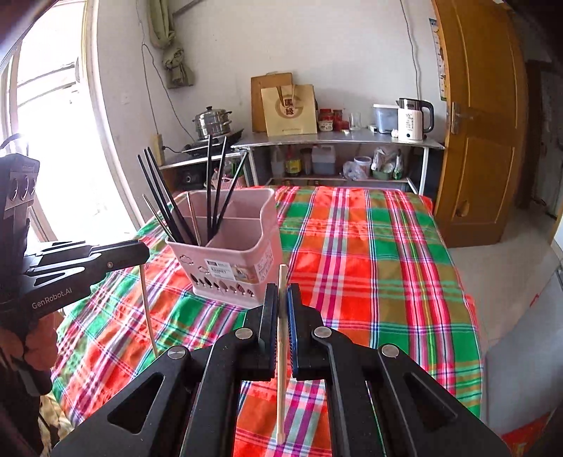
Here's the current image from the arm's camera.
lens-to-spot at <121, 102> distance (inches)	36.5
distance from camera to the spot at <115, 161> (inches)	41.8
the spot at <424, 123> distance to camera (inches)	33.1
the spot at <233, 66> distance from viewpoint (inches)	49.0
